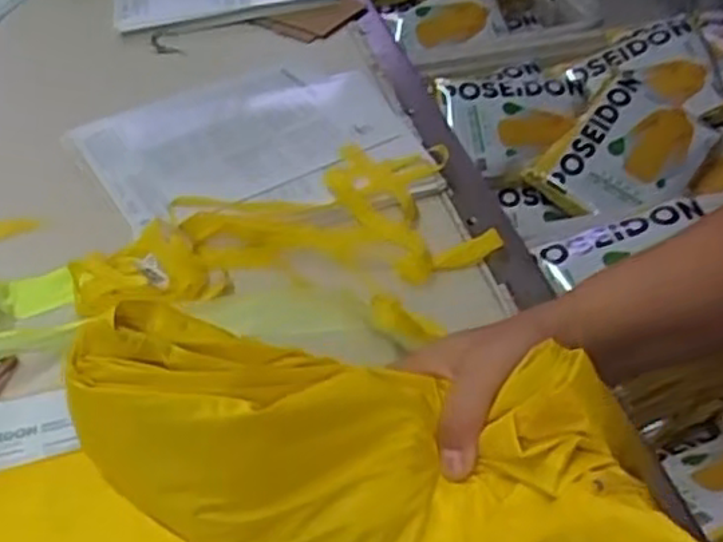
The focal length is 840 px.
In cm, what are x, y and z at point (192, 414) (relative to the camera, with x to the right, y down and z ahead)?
(-7.1, 6.0, 34.8)

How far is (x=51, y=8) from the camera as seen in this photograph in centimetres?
111.1

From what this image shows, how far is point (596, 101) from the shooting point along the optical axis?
1853 mm

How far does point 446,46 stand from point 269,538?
6.404 feet

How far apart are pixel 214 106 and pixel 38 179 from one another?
1.114ft

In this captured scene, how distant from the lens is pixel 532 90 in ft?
6.351

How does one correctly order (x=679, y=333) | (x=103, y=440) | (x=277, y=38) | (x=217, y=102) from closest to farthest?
1. (x=103, y=440)
2. (x=679, y=333)
3. (x=217, y=102)
4. (x=277, y=38)

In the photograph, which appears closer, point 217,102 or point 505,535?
point 505,535

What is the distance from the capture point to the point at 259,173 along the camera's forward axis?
32.31 inches

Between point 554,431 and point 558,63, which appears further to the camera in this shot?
point 558,63

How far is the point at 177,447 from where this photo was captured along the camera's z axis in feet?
1.162

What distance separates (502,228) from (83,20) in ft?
2.209

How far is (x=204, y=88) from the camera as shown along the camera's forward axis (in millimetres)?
996

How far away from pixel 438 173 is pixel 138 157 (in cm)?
31.6

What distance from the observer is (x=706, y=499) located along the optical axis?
121.8 centimetres

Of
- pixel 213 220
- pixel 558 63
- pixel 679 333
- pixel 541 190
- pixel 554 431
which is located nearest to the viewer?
pixel 554 431

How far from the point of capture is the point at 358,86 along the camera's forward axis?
0.984 metres

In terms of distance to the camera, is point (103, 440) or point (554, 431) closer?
point (103, 440)

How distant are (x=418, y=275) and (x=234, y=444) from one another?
1.319 feet

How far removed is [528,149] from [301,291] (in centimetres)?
118.5

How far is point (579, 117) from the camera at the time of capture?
6.014ft

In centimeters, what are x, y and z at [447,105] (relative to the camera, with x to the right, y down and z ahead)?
(18.5, -36.3, 184.1)

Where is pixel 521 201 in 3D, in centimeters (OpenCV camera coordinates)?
(33.0, -14.7, 179.3)
